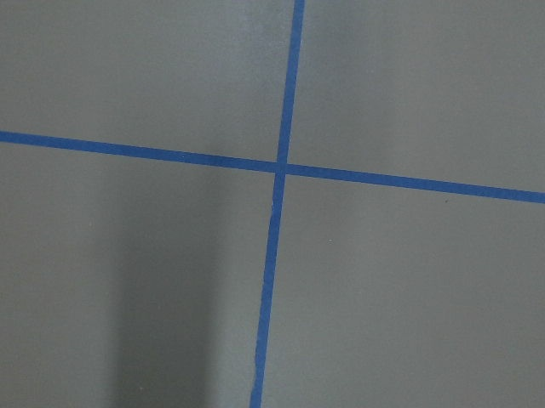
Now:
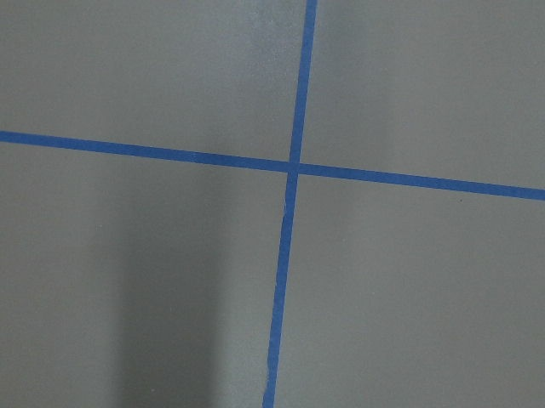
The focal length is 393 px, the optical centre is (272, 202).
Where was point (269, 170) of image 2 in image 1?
[257, 170]
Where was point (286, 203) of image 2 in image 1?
[274, 203]
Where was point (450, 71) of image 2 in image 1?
[436, 73]
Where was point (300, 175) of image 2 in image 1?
[287, 175]
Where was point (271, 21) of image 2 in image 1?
[259, 24]
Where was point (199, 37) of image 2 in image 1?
[188, 39]
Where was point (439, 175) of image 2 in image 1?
[425, 176]
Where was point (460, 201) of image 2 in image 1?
[445, 201]
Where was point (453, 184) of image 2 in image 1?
[439, 185]
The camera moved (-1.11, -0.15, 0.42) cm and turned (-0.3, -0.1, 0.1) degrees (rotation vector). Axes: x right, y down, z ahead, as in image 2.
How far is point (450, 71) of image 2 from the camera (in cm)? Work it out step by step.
Match in image 1: (436, 73)
Lens distortion: small
Without the rotation = (436, 73) rotated by (0.3, 0.1, -0.1) degrees = (437, 70)
Shift in x = 437 - 450 = -13 px
Pixels from centre = 437 - 272 = 165 px
Depth = (focal length · move right - pixels from centre · move ahead) / shift = (393 · (-1.11) - 165 · 0.42) / (-13) = (-436.23 - 69.3) / (-13) = -505.53 / (-13) = 38.9 cm
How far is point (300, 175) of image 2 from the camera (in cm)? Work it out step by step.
Match in image 1: (287, 175)
Lens distortion: small
Without the rotation = (287, 175) rotated by (0.3, 0.1, -0.1) degrees = (288, 173)
Shift in x = 288 - 300 = -12 px
Pixels from centre = 288 - 272 = 16 px
Depth = (focal length · move right - pixels from centre · move ahead) / shift = (393 · (-1.11) - 16 · 0.42) / (-12) = (-436.23 - 6.72) / (-12) = -442.95 / (-12) = 36.9 cm
